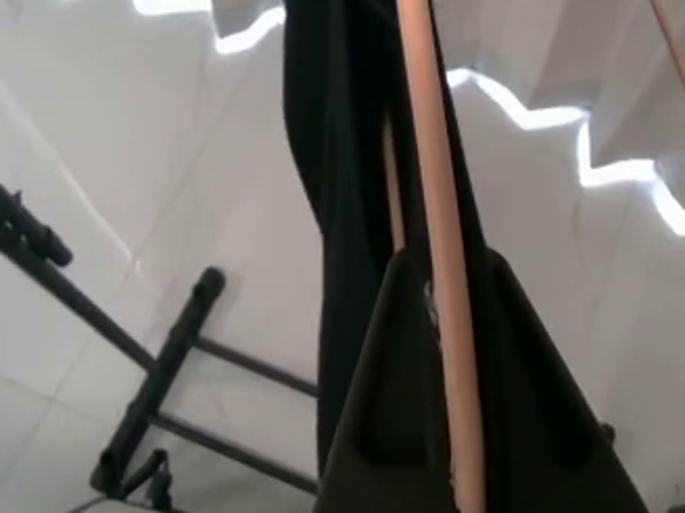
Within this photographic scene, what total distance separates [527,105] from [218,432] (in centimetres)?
80.7

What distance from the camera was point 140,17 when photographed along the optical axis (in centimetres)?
142.6

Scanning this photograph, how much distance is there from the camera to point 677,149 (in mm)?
1150

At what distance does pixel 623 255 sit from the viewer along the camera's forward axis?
3.917 feet

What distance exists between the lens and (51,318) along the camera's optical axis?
1.20 m

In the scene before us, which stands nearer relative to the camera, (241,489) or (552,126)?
(241,489)

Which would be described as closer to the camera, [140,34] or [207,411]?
[207,411]

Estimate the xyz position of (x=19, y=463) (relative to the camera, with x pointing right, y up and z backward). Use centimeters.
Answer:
(-51.5, -33.3, -111.1)

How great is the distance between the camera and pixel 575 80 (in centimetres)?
117.6

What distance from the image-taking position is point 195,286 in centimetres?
118.5

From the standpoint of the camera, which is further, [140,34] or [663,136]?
[140,34]

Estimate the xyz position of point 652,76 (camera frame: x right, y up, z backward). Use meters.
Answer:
(0.488, 0.284, -1.037)

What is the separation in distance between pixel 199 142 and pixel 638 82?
79.1 cm

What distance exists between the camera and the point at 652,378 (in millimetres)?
1113

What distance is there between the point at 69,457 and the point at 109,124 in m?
0.62

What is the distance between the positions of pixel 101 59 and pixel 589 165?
3.219 feet

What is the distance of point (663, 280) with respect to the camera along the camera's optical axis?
46.09 inches

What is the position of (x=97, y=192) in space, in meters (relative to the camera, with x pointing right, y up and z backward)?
(-0.450, 0.118, -1.289)

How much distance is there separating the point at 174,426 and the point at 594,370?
70.5cm

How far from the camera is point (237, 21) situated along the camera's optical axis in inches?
54.23

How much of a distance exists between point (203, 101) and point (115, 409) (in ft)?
1.99
